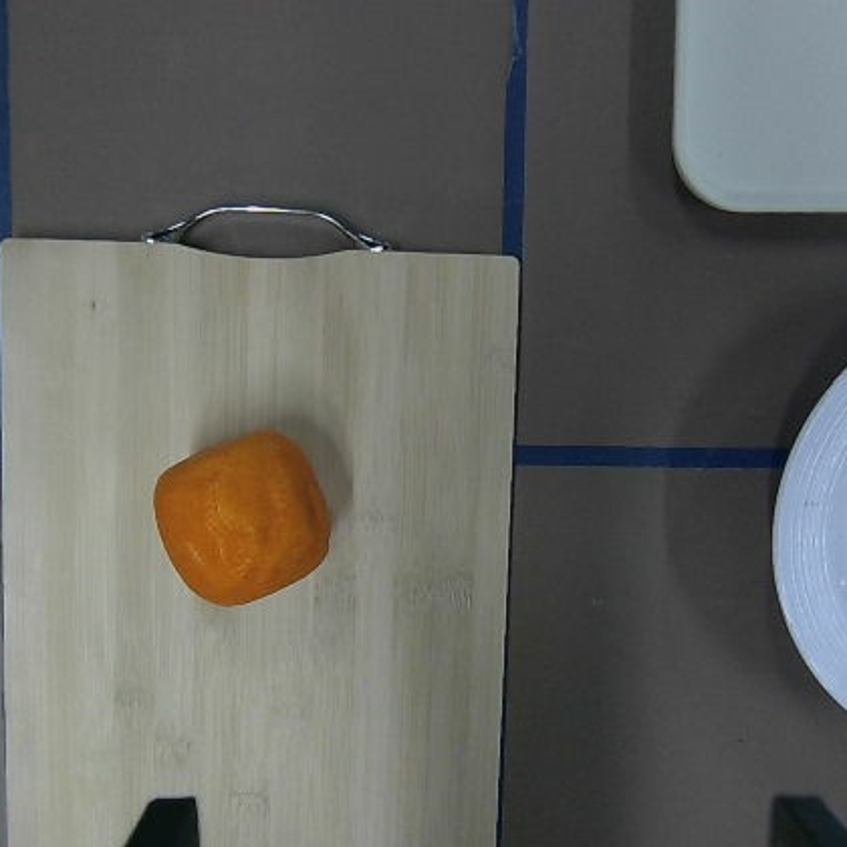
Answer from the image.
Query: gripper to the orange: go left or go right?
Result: left
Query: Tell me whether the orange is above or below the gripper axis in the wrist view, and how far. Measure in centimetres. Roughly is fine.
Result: up 2
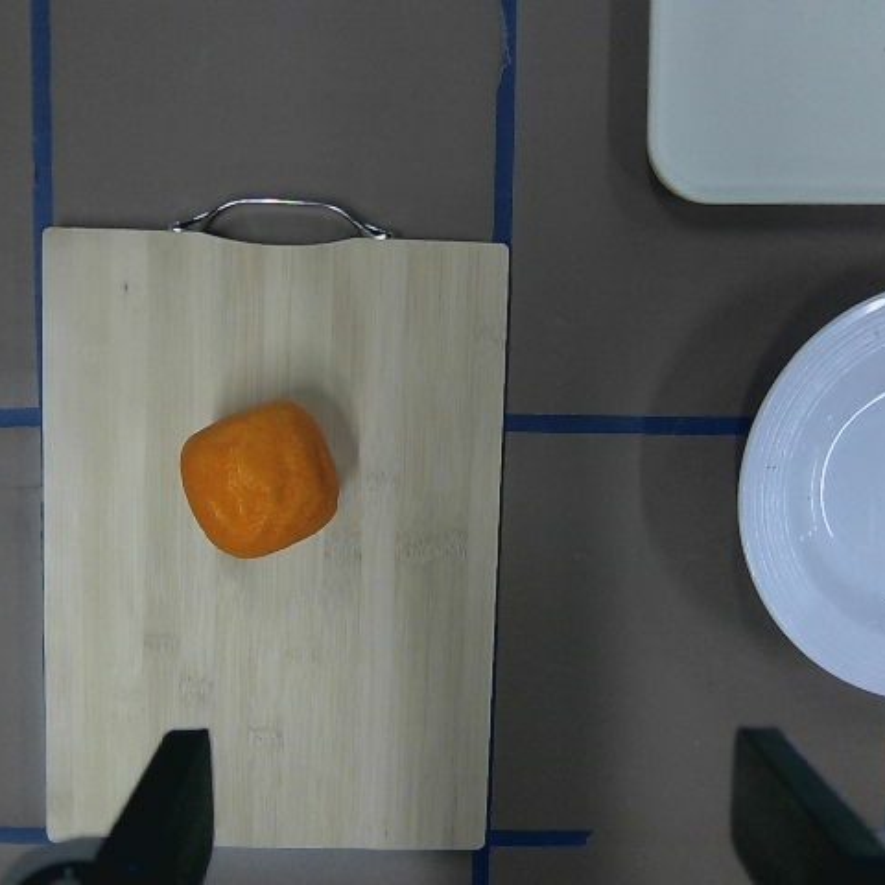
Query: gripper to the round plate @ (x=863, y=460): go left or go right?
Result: right
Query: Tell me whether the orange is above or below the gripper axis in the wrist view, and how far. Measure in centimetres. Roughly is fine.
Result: up 2
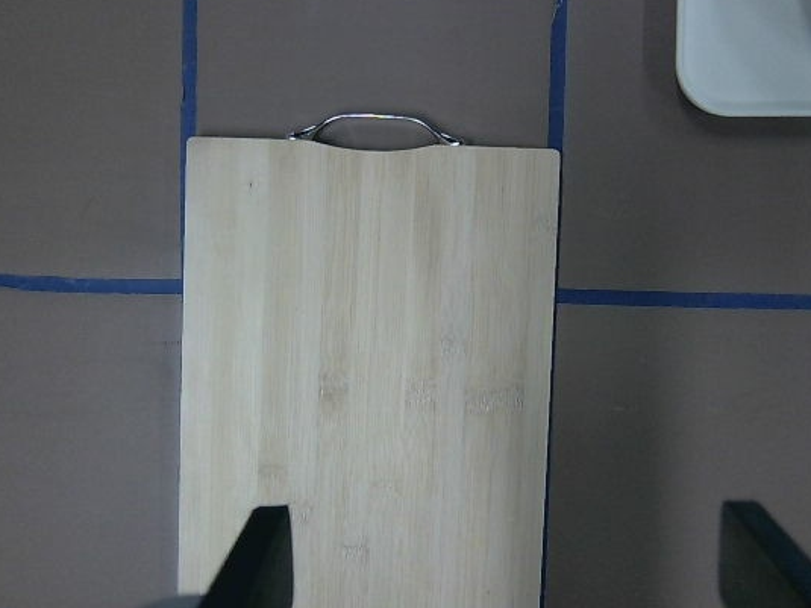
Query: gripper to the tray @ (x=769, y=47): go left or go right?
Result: right
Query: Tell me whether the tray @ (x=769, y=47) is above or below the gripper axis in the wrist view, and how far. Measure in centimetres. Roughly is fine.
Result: up 17
